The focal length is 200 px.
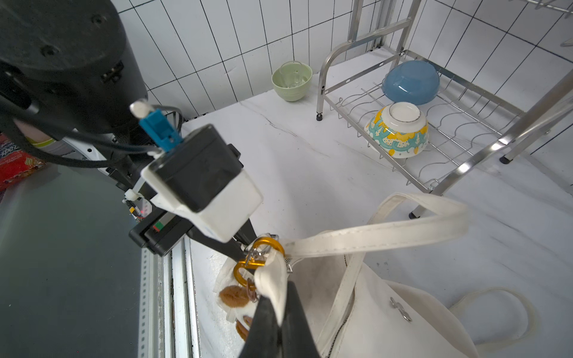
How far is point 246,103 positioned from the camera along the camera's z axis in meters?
0.62

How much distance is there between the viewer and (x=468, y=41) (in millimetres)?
463

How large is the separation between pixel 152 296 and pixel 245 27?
63.5 cm

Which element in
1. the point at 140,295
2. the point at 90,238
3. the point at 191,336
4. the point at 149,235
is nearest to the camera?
the point at 149,235

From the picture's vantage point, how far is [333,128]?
52.0 centimetres

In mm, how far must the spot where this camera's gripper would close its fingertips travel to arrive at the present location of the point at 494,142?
344

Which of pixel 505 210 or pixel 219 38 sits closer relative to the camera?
pixel 505 210

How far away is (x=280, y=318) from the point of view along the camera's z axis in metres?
0.07

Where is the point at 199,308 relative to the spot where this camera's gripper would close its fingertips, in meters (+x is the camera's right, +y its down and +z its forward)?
(-0.143, 0.169, 0.268)

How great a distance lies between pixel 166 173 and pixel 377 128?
1.310 ft

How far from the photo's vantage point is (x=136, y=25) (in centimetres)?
46.2

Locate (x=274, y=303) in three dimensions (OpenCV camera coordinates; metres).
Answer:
(-0.001, 0.044, 0.077)

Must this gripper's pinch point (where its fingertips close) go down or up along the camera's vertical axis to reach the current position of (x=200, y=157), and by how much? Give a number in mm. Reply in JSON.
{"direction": "up", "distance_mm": 59}

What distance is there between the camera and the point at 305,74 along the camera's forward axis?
1.860ft

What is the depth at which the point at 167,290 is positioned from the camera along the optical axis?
38.9 cm

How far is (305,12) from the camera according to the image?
56.8 centimetres

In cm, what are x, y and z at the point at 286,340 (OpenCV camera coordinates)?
(0.3, 4.7, 6.3)

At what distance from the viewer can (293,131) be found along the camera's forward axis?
1.757 feet

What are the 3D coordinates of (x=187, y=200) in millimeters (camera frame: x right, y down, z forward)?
(-39, 9, 87)

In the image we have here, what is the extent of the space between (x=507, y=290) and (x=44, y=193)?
1047mm

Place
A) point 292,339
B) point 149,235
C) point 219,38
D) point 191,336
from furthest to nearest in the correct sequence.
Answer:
point 219,38 > point 191,336 > point 149,235 > point 292,339

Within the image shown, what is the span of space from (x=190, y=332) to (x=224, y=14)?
0.66 m

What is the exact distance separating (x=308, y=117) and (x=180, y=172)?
1.673 ft

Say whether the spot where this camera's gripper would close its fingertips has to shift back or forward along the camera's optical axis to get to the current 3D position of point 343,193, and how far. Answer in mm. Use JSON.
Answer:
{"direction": "forward", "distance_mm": 332}

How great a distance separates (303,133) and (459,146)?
0.34 metres

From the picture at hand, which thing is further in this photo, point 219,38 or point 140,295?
point 219,38
